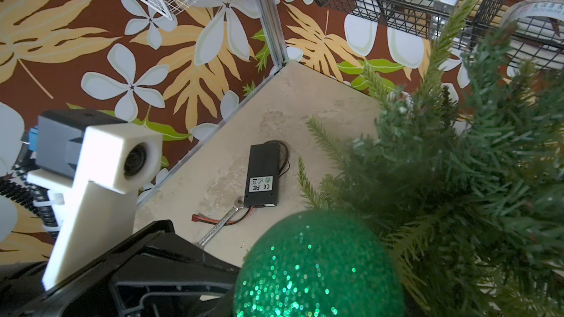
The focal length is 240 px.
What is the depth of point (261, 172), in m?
0.525
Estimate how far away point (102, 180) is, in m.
0.121
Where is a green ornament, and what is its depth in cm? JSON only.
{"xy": [320, 305], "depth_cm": 6.3}
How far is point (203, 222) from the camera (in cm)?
51.4
